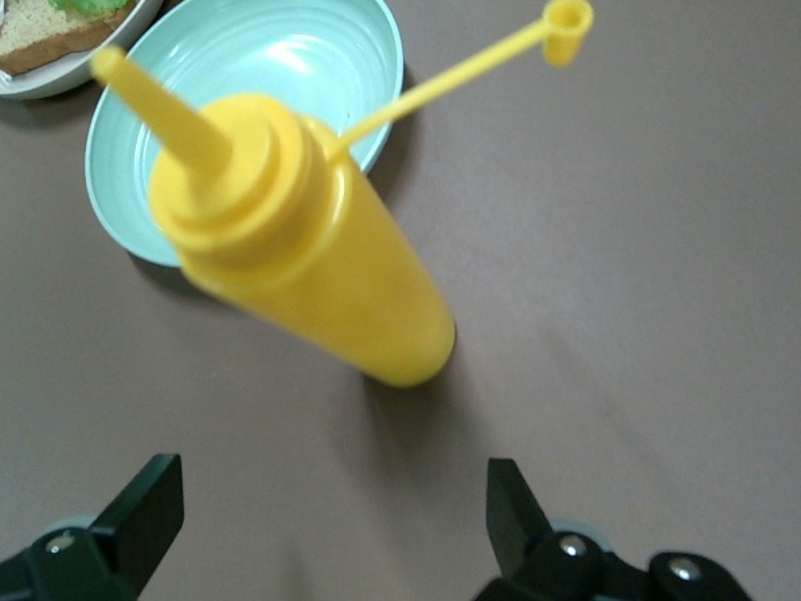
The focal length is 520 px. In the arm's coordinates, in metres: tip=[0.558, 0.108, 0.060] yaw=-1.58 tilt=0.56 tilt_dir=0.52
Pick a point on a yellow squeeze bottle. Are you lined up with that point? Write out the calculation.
Yellow squeeze bottle: pixel (277, 225)
Where the gripper would land: (394, 470)
Error right in the picture ≈ 0.018 m, ignoring height (the point only appears left of the landing spot because of the viewpoint)
Error up in the picture ≈ 0.044 m
Picture right, in the arm's axes = (cos(yaw), sin(yaw)) = (cos(-1.58), sin(-1.58)) = (-0.009, -1.000)
Picture up, in the arm's axes = (-sin(yaw), cos(yaw)) = (1.000, -0.009)
Move = error right · picture right + error up · picture up = 0.018 · (-0.009, -1.000) + 0.044 · (1.000, -0.009) = (0.044, -0.018) m
Goal = tip + move = (0.558, 0.108) + (0.044, -0.018) = (0.602, 0.090) m
Distance to move = √(0.044² + (-0.018)²) = 0.048 m
Lined up (within 0.02 m)? 0.048 ≥ 0.02, so no
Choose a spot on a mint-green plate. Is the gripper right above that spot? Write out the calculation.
Mint-green plate: pixel (304, 35)
Where the gripper would land: (394, 470)
Error right in the picture ≈ -0.047 m
Error up in the picture ≈ 0.252 m
Picture right, in the arm's axes = (cos(yaw), sin(yaw)) = (cos(-1.58), sin(-1.58)) = (-0.009, -1.000)
Picture up, in the arm's axes = (-sin(yaw), cos(yaw)) = (1.000, -0.009)
Move = error right · picture right + error up · picture up = -0.047 · (-0.009, -1.000) + 0.252 · (1.000, -0.009) = (0.252, 0.045) m
Goal = tip + move = (0.558, 0.108) + (0.252, 0.045) = (0.810, 0.153) m
Distance to move = √(0.252² + 0.045²) = 0.256 m
Lined up (within 0.02 m)? 0.256 ≥ 0.02, so no
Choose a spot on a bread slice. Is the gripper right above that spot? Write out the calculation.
Bread slice: pixel (38, 32)
Where the gripper would land: (394, 470)
Error right in the picture ≈ -0.258 m
Error up in the picture ≈ 0.308 m
Picture right, in the arm's axes = (cos(yaw), sin(yaw)) = (cos(-1.58), sin(-1.58)) = (-0.009, -1.000)
Picture up, in the arm's axes = (-sin(yaw), cos(yaw)) = (1.000, -0.009)
Move = error right · picture right + error up · picture up = -0.258 · (-0.009, -1.000) + 0.308 · (1.000, -0.009) = (0.310, 0.255) m
Goal = tip + move = (0.558, 0.108) + (0.310, 0.255) = (0.868, 0.363) m
Distance to move = √(0.310² + 0.255²) = 0.401 m
Lined up (within 0.02 m)? 0.401 ≥ 0.02, so no
